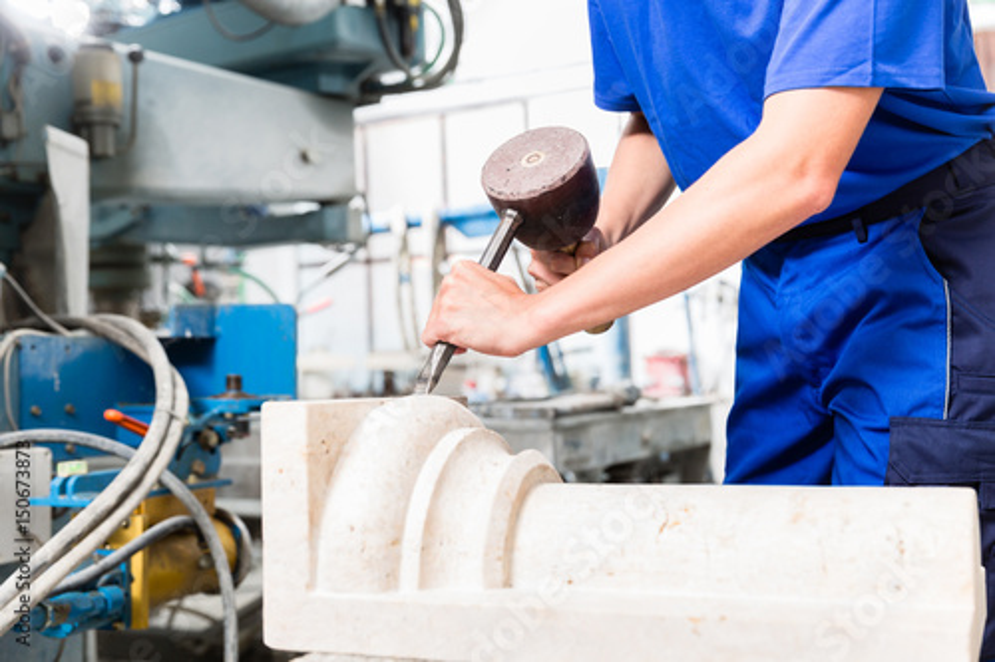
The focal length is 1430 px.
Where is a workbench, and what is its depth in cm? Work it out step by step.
Pixel: (609, 436)
Opposite edges: (474, 412), (709, 446)
Size in pixels = sqrt((709 - 474)**2 + (446 - 412)**2) = 237 px
Actual size ~ 60.7 cm
Distance from the camera = focal length * actual size / size in pixels = 1430 * 60.7 / 237 = 366.2 cm
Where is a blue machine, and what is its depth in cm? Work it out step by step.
Pixel: (132, 386)
Opposite edges: (20, 420), (295, 352)
Size in pixels = sqrt((295 - 20)**2 + (420 - 352)**2) = 283 px
Actual size ~ 47.0 cm
Distance from the camera = focal length * actual size / size in pixels = 1430 * 47.0 / 283 = 237.5 cm
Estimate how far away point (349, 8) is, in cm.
341.3
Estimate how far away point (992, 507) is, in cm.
155.0
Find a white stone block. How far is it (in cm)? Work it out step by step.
Pixel: (586, 557)
Opposite edges: (263, 521), (980, 593)
Size in pixels = sqrt((980 - 263)**2 + (593 - 521)**2) = 721 px
Actual size ~ 65.8 cm
Distance from the camera = focal length * actual size / size in pixels = 1430 * 65.8 / 721 = 130.5 cm
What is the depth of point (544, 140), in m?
1.692
